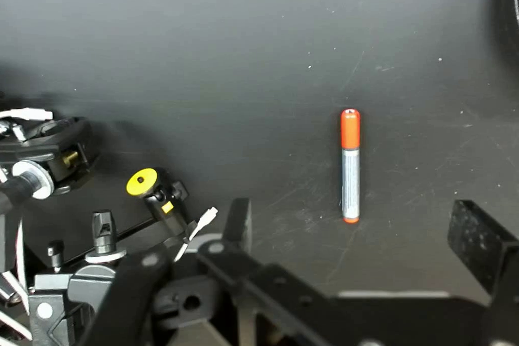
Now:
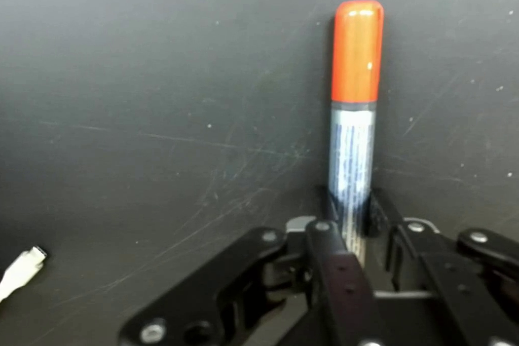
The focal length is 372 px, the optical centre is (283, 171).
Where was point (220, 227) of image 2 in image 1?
[294, 195]
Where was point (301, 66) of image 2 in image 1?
[328, 131]
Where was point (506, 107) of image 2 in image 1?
[412, 142]
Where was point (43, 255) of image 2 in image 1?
[216, 210]
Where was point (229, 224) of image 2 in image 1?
[298, 193]
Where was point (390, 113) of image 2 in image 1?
[365, 146]
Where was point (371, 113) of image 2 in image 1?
[357, 151]
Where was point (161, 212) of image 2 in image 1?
[268, 190]
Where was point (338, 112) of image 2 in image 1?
[344, 151]
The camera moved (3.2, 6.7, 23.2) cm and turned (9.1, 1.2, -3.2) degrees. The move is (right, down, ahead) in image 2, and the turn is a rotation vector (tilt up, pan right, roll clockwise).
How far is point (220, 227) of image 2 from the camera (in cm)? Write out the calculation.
In image 1: (294, 195)
Lens distortion: small
With the camera's turn undone = (294, 195) rotated by (-9.1, -1.2, 3.2) degrees = (283, 256)
Parallax in x = 283 - 220 = 63 px
Pixels from centre = 283 - 283 = 0 px
Depth = (focal length × move right - pixels from centre × move ahead) / parallax = (372 × 3.2 - 0 × 23.2) / 63 = (1190.4 - 0) / 63 = 1190.4 / 63 = 18.9 cm
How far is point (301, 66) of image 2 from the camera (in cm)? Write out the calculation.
In image 1: (328, 131)
Lens distortion: small
With the camera's turn undone = (328, 131) rotated by (-9.1, -1.2, 3.2) degrees = (320, 193)
Parallax in y = 193 - 66 = 127 px
Pixels from centre = 193 - 171 = 22 px
Depth = (focal length × move down - pixels from centre × move ahead) / parallax = (372 × 6.7 - 22 × 23.2) / 127 = (2492.4 - 510.4) / 127 = 1982 / 127 = 15.6 cm
